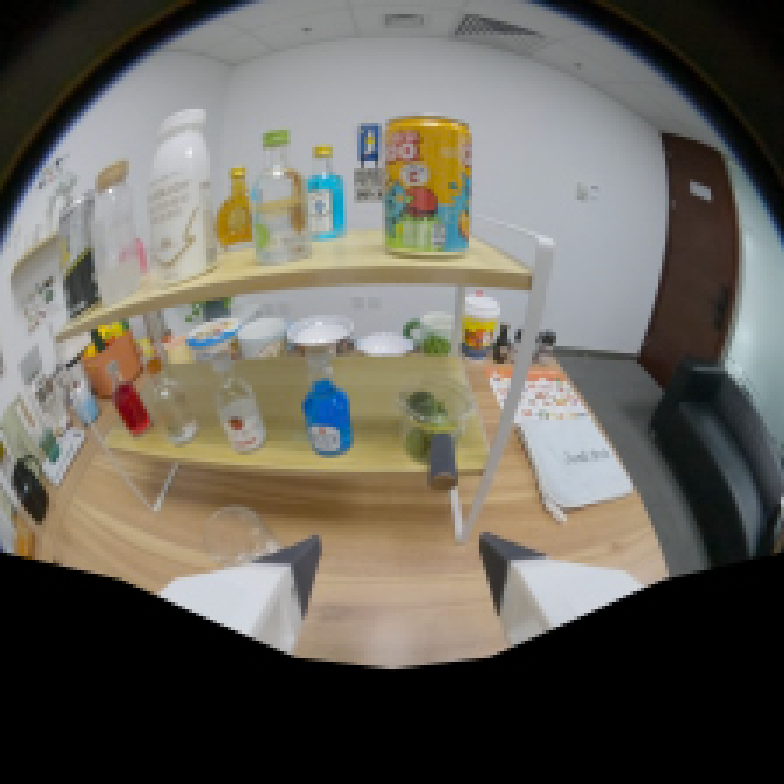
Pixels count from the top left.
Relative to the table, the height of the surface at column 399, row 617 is 0.000 metres.
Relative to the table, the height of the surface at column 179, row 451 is 0.159 metres.
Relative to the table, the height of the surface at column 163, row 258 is 0.353 metres.
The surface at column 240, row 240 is 0.340 metres above the table.
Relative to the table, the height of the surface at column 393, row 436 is 0.159 metres.
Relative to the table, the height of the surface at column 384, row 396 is 0.159 metres.
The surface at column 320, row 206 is 0.364 metres above the table.
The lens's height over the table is 0.367 metres.
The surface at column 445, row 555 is 0.000 metres above the table.
